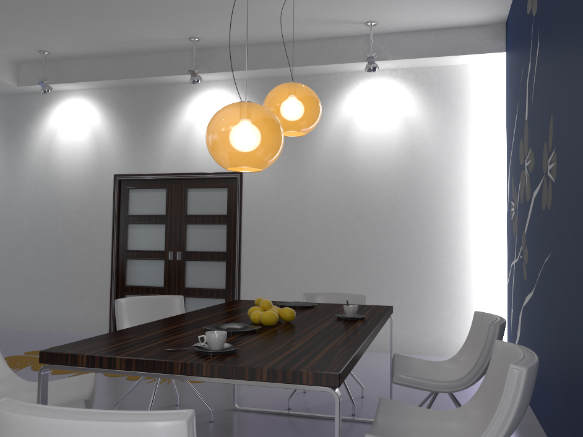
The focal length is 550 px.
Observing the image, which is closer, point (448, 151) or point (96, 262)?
point (448, 151)

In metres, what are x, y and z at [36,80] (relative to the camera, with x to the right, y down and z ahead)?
(-3.29, -1.79, 7.12)

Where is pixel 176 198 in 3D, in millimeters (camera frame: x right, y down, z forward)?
(-1443, -248, 6873)

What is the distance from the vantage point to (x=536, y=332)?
3820mm

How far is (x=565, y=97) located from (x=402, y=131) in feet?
10.6

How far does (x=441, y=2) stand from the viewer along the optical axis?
17.0 ft

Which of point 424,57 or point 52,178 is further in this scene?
point 52,178

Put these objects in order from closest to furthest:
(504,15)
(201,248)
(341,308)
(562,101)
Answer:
(562,101)
(341,308)
(504,15)
(201,248)

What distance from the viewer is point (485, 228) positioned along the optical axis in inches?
231

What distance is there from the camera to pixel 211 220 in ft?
22.1

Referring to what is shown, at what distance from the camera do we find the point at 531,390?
6.16 feet

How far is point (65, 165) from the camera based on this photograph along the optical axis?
7298mm

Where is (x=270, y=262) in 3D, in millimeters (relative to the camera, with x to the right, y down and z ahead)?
(-252, 519, 6490)

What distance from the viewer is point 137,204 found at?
703cm

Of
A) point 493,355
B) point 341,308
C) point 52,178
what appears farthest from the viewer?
point 52,178

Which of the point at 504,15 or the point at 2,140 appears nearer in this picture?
the point at 504,15

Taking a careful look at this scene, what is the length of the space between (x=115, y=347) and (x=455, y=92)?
5005 mm

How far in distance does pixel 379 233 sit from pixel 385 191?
1.57 ft

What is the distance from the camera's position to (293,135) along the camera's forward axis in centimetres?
341

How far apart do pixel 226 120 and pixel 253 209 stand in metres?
4.23

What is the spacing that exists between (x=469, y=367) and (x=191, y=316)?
158 cm

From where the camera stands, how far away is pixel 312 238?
637cm

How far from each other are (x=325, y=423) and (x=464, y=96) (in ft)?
13.0
